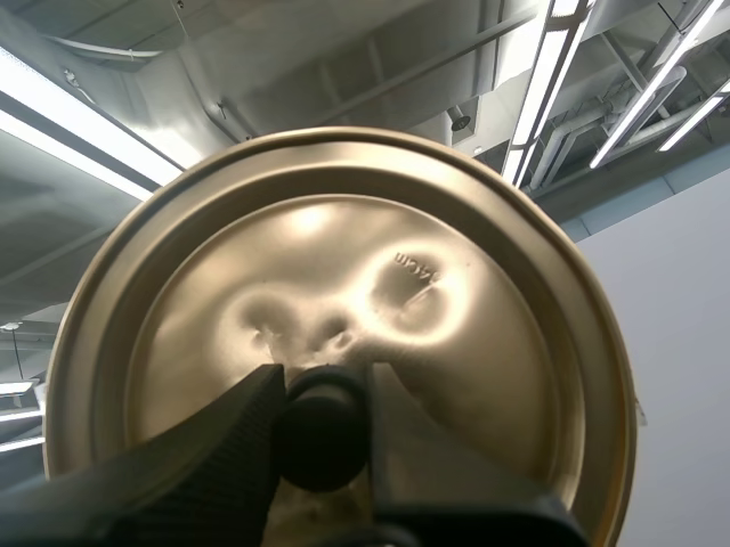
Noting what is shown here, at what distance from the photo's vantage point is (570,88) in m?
3.078

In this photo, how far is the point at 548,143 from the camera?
3774 mm

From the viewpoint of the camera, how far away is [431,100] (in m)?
2.191

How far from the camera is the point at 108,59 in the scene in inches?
61.10

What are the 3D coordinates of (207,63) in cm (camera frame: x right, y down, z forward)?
(-62.3, -78.0, 165.0)

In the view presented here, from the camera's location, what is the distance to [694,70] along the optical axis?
3.546 metres

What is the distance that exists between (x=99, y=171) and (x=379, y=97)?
1.352 metres

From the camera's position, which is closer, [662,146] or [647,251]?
[647,251]

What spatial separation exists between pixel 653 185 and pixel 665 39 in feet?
6.369

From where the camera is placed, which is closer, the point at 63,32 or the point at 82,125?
the point at 82,125

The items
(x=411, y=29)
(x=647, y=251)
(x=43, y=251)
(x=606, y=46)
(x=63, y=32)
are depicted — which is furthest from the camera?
(x=606, y=46)

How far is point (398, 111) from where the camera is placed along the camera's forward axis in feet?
7.217

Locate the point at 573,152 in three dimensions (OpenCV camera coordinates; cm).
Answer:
(205.7, -122.0, 452.5)

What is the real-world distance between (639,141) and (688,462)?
4.387 metres

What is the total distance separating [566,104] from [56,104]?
3.365m

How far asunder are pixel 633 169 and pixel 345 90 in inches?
148.42

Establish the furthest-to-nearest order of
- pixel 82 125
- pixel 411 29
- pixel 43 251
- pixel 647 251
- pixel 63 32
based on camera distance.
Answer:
pixel 43 251 → pixel 411 29 → pixel 63 32 → pixel 82 125 → pixel 647 251

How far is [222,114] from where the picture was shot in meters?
1.897

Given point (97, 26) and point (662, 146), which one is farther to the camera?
point (662, 146)

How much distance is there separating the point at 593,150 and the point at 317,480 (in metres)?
5.090

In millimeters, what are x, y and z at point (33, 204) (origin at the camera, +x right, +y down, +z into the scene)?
(-1467, -286, 1896)

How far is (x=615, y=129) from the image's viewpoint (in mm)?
3480

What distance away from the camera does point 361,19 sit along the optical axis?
5.355ft
